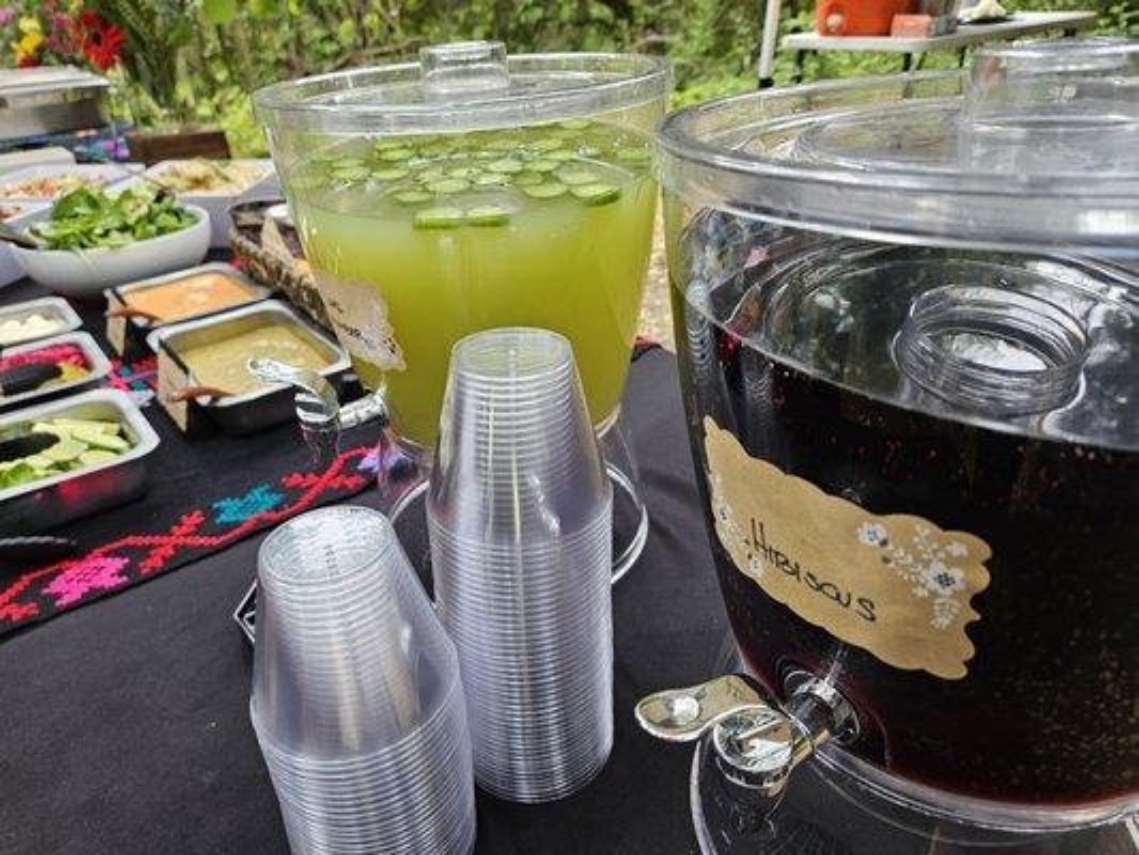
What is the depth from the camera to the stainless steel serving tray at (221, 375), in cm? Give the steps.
Opposite edges: (157, 399), (343, 350)
Actual span across the line of sight ~ 20.7 cm
Span in pixels = sqrt((343 - 157)**2 + (399 - 350)**2) = 192 px
Focal length ~ 860 px
Distance from the camera = focal length * actual span / span in pixels = 860 * 20.7 / 192 = 92.7 cm
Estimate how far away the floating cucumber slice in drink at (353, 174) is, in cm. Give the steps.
Opposite edges: (332, 175), (370, 172)
Actual span across the line of sight ~ 2.3 cm
Span in pixels = sqrt((370 - 332)**2 + (175 - 172)**2) = 38 px
Distance from the camera = focal length * actual span / span in pixels = 860 * 2.3 / 38 = 52.1 cm
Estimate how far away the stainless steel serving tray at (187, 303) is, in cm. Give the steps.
Opposite edges: (106, 339), (246, 274)
Actual span across the line of sight ~ 19.7 cm
Span in pixels = sqrt((246 - 106)**2 + (339 - 274)**2) = 154 px
Distance from the camera = focal length * actual span / span in pixels = 860 * 19.7 / 154 = 110.0 cm
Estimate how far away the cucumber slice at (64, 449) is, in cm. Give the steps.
Opposite edges: (42, 451), (86, 451)
Actual span across the line of sight ~ 3.9 cm
Span in pixels = 86 - 42 = 44 px
Distance from the camera = focal length * actual span / span in pixels = 860 * 3.9 / 44 = 76.2 cm
